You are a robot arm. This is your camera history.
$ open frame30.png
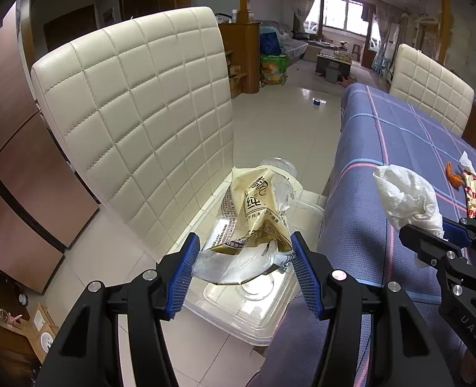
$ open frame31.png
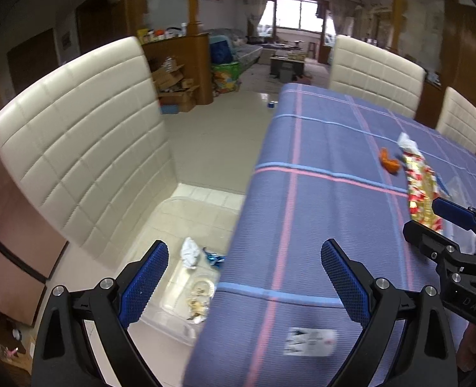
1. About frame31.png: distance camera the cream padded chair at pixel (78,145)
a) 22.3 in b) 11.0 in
b)
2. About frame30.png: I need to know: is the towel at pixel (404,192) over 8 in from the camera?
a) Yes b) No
b)
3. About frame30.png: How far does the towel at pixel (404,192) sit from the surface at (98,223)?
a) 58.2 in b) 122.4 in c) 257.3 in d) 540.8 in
a)
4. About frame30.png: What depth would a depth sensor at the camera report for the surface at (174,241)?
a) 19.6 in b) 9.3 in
a)
